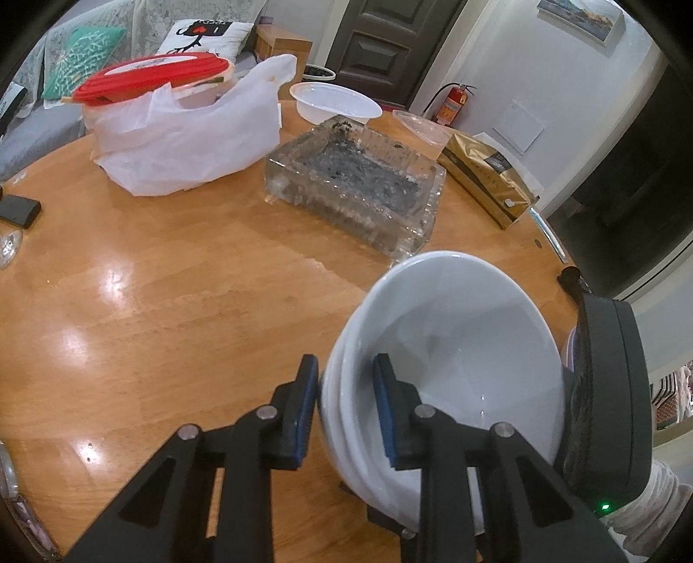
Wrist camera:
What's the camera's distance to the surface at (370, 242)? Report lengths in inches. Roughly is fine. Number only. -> 9
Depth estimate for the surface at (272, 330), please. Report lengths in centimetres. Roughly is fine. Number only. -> 17
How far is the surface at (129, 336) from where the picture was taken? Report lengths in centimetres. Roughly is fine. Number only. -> 13
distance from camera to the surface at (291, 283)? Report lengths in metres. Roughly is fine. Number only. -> 0.19
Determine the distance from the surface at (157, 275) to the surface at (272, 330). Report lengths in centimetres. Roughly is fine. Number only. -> 10
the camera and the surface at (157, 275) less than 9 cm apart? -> no
